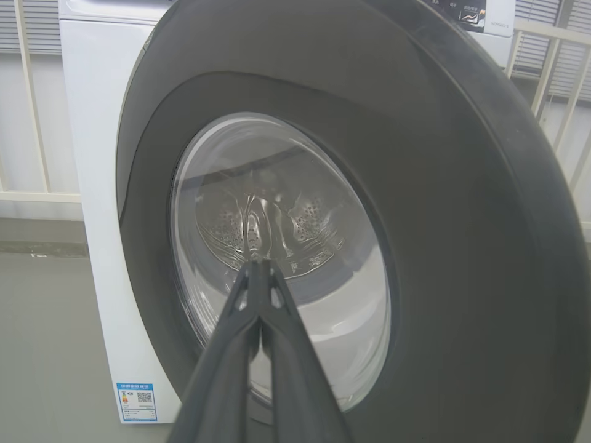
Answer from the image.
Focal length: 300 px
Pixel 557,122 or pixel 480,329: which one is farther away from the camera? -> pixel 557,122
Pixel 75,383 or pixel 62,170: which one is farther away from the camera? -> pixel 62,170
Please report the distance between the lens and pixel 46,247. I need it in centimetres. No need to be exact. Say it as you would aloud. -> one hundred fifteen centimetres
